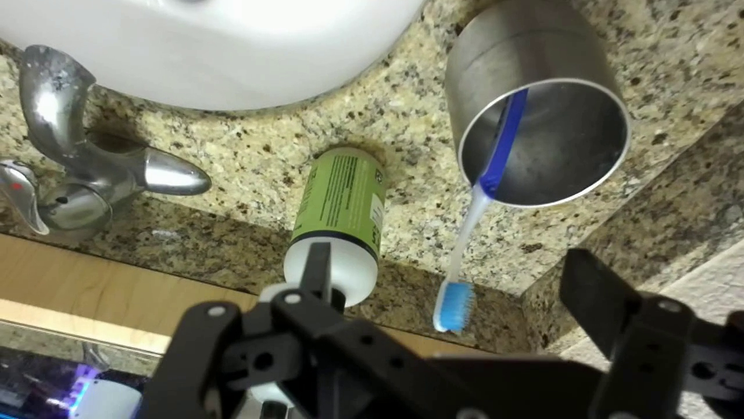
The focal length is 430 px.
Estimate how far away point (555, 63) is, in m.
0.19
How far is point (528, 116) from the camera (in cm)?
26.1
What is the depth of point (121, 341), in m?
0.35
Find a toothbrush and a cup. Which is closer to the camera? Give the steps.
Toothbrush: pixel (478, 200), depth ≈ 22.1 cm
Cup: pixel (520, 55), depth ≈ 19.9 cm
Comparison: 19.9 < 22.1
Closer: cup
